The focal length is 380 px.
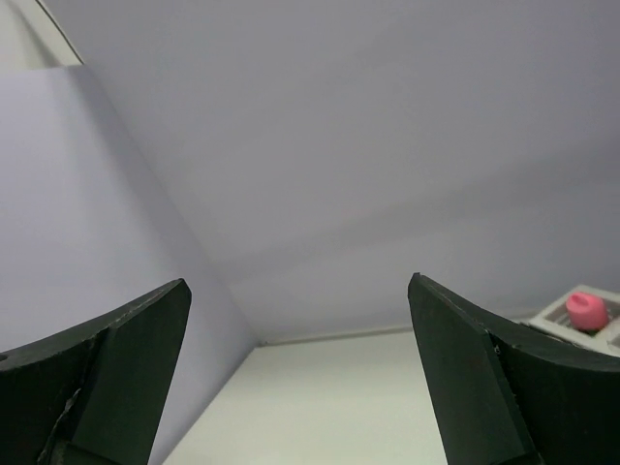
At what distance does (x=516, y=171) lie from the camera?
661 mm

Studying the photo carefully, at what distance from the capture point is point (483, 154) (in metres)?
0.67

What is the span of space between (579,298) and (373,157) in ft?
1.40

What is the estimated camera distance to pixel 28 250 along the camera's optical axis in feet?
2.52

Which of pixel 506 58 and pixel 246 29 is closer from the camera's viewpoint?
pixel 506 58

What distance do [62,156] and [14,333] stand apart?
391mm

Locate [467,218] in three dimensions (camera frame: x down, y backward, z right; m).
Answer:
(-0.033, -0.739, 0.301)

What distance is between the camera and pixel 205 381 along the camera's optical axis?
102.3 centimetres

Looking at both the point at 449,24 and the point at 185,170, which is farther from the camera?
the point at 185,170

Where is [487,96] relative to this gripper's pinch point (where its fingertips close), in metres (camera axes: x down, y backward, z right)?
(-0.249, -0.480, 0.297)

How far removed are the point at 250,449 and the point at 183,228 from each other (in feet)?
1.95

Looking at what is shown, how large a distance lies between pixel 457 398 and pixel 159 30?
3.244ft

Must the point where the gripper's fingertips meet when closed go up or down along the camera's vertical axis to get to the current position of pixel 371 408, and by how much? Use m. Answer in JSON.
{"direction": "down", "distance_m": 0.303}

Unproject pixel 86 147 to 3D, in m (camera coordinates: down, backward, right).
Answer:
(-0.209, -0.905, -0.537)

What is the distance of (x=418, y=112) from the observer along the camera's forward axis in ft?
2.27

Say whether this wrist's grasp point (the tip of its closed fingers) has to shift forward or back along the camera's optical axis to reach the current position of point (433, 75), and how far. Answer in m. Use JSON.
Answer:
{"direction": "forward", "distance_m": 0.503}

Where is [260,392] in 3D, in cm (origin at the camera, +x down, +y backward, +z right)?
(37.8, -91.5, -12.4)

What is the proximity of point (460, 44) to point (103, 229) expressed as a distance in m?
0.84

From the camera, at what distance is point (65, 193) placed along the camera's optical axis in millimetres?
845

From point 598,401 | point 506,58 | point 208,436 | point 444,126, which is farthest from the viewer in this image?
point 208,436

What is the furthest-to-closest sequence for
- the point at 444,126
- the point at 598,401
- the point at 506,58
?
the point at 444,126 > the point at 506,58 > the point at 598,401

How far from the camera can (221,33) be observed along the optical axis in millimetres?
793

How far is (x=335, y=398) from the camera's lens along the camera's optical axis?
77.8cm

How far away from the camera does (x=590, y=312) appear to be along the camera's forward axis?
1.582 ft

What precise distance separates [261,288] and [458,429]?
3.353 feet

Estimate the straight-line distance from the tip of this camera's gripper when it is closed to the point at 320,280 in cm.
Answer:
84.3
